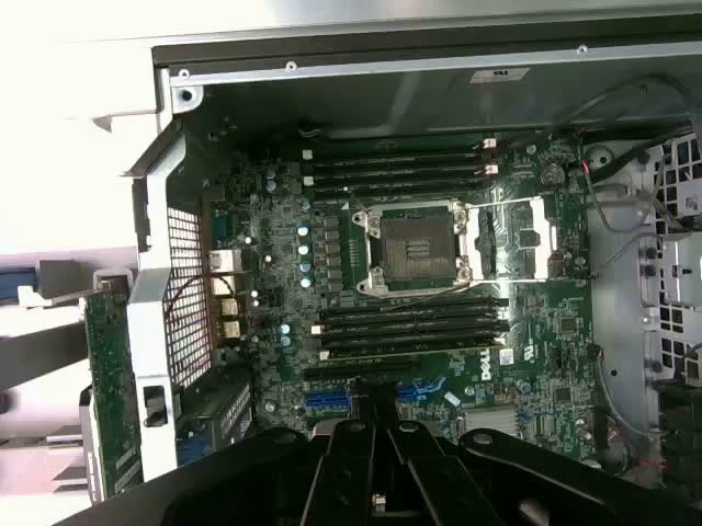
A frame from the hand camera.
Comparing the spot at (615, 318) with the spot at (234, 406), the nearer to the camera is the spot at (234, 406).
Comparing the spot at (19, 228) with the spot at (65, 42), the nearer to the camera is the spot at (65, 42).
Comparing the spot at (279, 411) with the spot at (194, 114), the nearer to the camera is the spot at (194, 114).
